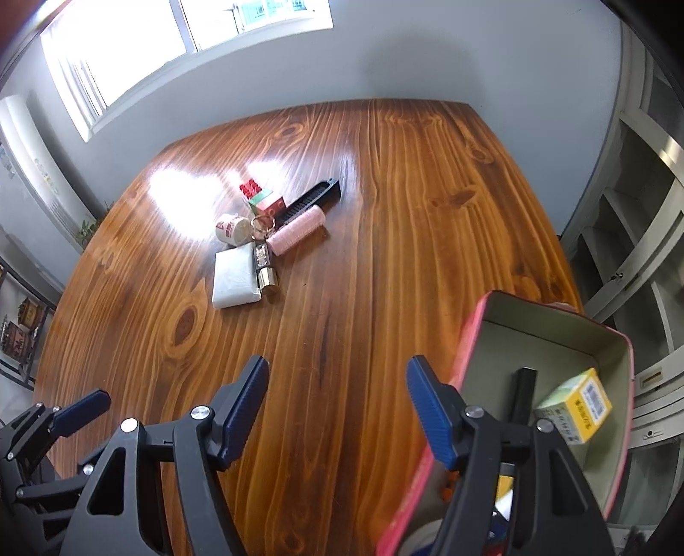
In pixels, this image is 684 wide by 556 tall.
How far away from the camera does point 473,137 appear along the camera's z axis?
1.294 ft

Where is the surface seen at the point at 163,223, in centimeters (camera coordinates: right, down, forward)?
(-31.7, -12.6, 39.2)

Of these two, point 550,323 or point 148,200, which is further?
point 148,200

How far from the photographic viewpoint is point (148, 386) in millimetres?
234

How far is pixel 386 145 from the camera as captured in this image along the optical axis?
0.40m

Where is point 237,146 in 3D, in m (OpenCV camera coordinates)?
(-0.226, -0.329, 0.498)

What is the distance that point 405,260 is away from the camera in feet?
0.88

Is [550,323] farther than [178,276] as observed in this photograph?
No

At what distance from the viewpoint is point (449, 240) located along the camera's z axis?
27.3cm

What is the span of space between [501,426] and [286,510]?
19.0 cm

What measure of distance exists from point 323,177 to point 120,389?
1.361ft

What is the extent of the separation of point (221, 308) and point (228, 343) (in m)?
0.04

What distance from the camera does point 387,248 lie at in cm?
27.9

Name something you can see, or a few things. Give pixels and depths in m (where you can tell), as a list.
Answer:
- worktop (385, 257): 0.274 m
- yellow carton (577, 404)
- black stick (524, 394): 0.161 m
- pink box (470, 342): 0.156 m

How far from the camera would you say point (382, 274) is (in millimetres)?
263

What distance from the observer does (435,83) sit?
0.52 metres

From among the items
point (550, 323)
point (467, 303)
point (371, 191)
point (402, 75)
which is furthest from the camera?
point (402, 75)

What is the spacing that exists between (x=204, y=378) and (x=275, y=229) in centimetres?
18.4
